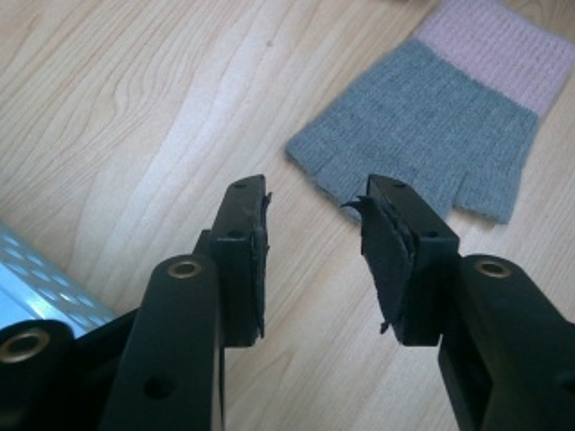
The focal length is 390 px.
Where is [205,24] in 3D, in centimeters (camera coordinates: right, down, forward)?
(-4.9, -11.5, 23.2)

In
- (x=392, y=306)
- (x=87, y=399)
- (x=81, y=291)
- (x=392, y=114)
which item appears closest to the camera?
(x=87, y=399)

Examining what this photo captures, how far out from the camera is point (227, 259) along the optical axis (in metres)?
0.081

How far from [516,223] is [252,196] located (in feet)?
0.547

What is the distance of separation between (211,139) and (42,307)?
0.416ft

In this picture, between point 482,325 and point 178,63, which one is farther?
point 178,63

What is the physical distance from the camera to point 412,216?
0.087m

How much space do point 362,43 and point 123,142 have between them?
150 mm

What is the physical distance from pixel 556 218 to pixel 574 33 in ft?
0.420

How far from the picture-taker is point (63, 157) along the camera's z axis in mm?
204

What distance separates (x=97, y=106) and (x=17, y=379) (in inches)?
7.58

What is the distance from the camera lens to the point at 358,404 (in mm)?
176

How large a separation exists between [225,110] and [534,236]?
0.586ft

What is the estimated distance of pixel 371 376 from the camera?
0.180 metres

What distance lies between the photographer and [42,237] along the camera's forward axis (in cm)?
19.1

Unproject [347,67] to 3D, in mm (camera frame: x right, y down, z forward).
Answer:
(35, -87, 228)

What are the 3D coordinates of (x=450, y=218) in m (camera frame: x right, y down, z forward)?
(0.085, 0.001, 0.204)

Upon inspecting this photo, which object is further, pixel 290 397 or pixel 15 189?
pixel 15 189

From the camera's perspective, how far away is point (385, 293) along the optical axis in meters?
0.095

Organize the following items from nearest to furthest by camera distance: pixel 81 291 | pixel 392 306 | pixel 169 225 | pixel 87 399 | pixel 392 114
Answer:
pixel 87 399 < pixel 392 306 < pixel 81 291 < pixel 169 225 < pixel 392 114

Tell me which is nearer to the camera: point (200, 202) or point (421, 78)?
point (200, 202)

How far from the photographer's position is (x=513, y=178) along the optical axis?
0.211 m

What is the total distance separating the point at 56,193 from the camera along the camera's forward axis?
0.648 ft
